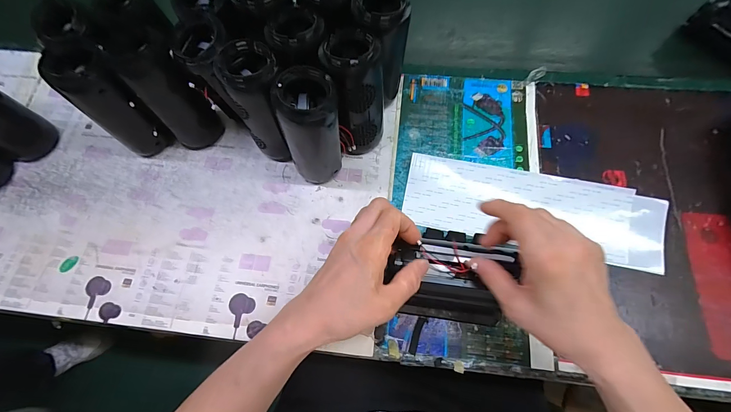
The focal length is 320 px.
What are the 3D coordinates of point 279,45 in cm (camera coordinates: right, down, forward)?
(-8.6, -16.1, 32.2)

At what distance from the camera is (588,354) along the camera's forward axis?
0.772ft

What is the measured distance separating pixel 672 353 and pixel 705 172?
0.759ft

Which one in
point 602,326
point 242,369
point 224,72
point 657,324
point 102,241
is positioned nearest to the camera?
point 602,326

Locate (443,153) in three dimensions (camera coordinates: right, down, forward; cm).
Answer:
(10.6, -7.0, 43.1)

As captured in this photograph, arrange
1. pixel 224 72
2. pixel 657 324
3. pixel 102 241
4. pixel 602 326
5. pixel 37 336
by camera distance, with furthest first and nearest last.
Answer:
1. pixel 37 336
2. pixel 102 241
3. pixel 657 324
4. pixel 224 72
5. pixel 602 326

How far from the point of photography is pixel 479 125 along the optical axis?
0.445 meters

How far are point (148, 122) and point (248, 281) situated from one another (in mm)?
230

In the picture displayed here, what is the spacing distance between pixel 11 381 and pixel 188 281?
119.9cm

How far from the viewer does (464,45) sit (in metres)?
0.501

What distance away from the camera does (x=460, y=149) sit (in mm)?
433

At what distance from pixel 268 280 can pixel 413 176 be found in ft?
0.719

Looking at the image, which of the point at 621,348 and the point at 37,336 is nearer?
the point at 621,348

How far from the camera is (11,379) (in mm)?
1018

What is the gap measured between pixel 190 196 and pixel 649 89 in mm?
650

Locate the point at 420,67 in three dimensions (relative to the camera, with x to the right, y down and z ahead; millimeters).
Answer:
(84, -210, 488)

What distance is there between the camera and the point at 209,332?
14.13 inches

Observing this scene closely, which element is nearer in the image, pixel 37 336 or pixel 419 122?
pixel 419 122

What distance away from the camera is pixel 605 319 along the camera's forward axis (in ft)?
0.782

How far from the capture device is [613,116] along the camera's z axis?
0.438m

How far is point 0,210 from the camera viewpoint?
42.8 cm

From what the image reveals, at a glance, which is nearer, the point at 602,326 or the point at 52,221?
the point at 602,326

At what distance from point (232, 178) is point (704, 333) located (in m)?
0.572
